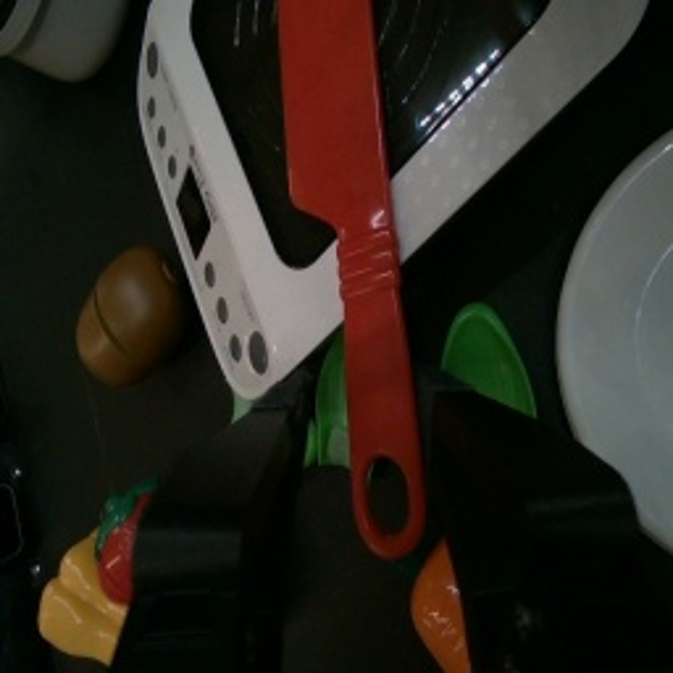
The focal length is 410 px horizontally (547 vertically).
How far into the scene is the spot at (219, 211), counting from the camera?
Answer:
Looking through the camera, the spot at (219, 211) is about 17.3 cm away.
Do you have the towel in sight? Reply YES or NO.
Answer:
NO
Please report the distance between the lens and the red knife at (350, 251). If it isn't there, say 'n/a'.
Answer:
Along the camera's viewing axis, the red knife at (350, 251) is 13.7 cm out.
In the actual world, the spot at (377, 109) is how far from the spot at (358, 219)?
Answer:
A straight line from the spot at (377, 109) to the spot at (358, 219) would be 2.7 cm long.
